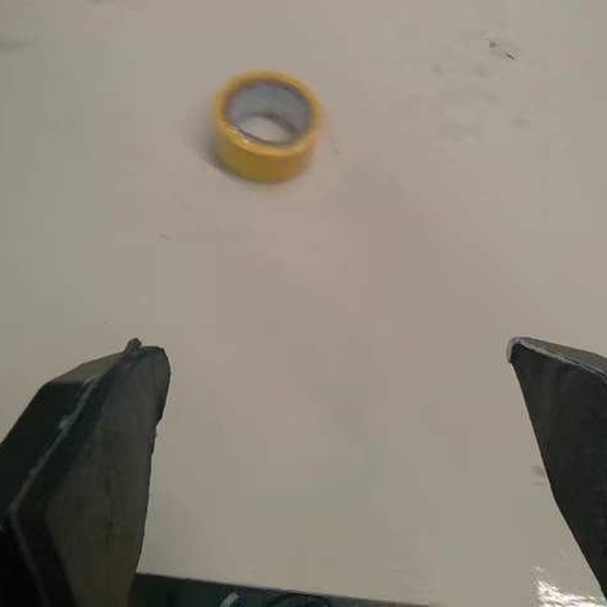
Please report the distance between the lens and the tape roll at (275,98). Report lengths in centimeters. 22.2 cm.
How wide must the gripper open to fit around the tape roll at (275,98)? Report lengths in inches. 1.7 in.
